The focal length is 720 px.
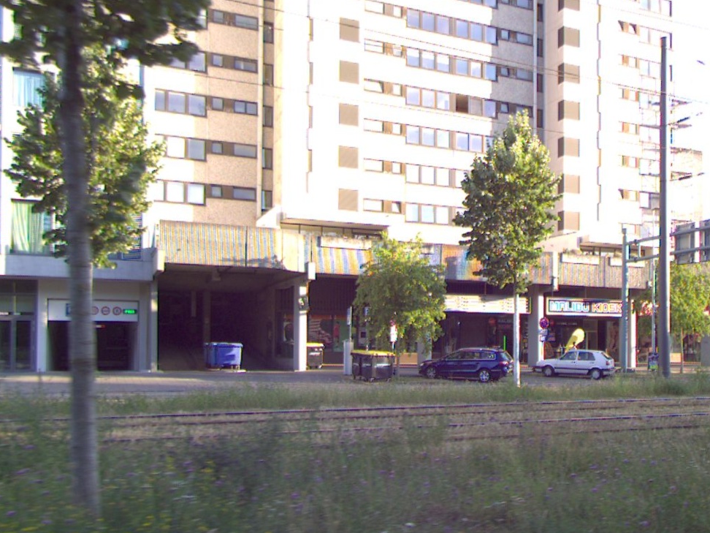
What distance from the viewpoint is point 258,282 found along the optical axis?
45.5m

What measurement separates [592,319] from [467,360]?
22507 millimetres

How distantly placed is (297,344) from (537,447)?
31316mm

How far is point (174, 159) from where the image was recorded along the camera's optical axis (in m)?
47.8

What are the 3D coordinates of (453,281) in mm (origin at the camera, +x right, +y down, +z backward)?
(6569, 965, -47179)

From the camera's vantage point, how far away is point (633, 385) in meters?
17.7

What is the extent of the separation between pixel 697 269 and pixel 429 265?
16.2m

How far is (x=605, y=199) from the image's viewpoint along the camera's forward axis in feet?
184

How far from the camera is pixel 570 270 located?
41914mm

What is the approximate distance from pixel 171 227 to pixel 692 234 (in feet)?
80.6

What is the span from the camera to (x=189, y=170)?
158 ft

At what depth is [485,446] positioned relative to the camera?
6582mm

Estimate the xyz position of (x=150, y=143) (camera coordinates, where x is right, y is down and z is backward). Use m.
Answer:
(-4.01, -2.30, -15.01)

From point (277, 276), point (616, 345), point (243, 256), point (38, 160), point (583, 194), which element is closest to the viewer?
point (38, 160)

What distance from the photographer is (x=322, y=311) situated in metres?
44.1

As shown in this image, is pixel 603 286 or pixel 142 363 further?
pixel 603 286

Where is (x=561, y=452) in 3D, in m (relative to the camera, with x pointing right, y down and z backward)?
(2.00, 1.72, -6.69)

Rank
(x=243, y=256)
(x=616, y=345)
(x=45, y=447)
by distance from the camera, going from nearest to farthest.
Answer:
(x=45, y=447), (x=243, y=256), (x=616, y=345)

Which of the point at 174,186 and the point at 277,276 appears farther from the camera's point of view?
the point at 174,186

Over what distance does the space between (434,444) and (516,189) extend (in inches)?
444

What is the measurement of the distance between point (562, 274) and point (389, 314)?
1224 centimetres

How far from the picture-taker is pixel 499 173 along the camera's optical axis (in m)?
17.5

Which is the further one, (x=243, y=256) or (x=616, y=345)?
(x=616, y=345)
